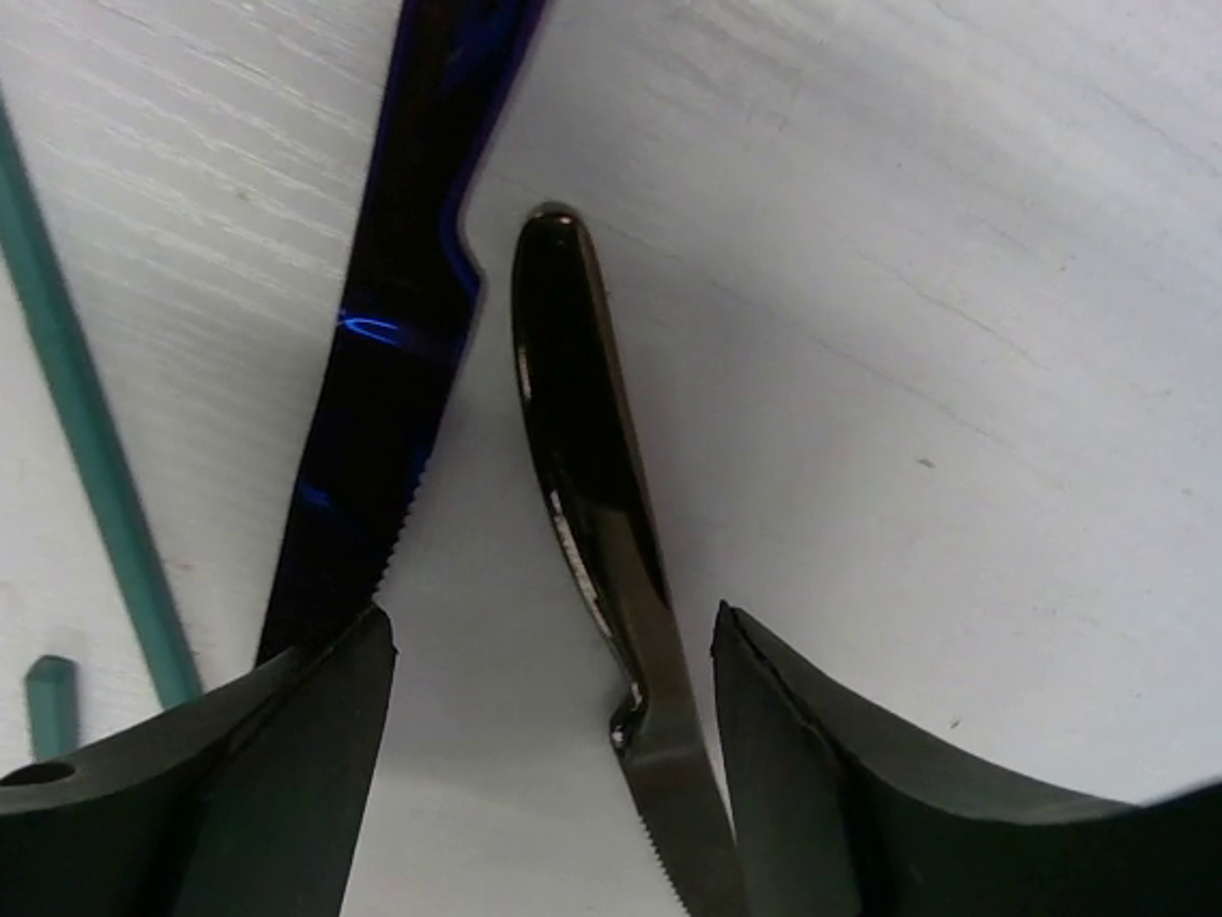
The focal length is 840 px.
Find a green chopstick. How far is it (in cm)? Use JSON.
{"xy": [67, 333], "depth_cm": 12.4}
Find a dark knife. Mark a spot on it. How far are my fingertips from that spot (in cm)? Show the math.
Where the fingertips would meet: pixel (551, 622), depth ≈ 14.9 cm
Dark knife: pixel (411, 288), depth ≈ 12.2 cm
Ahead = object depth - fingertip depth = 12.2 - 14.9 = -2.7 cm
Right of the fingertips ≈ -1.9 cm
Down from the fingertips ≈ -5.1 cm
Straight-line distance = √(ahead² + right² + down²) = √((-2.7)² + (-1.9)² + (-5.1)²) = 6.1 cm
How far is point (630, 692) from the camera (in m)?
0.167
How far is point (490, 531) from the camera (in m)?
0.148
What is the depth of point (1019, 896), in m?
0.050
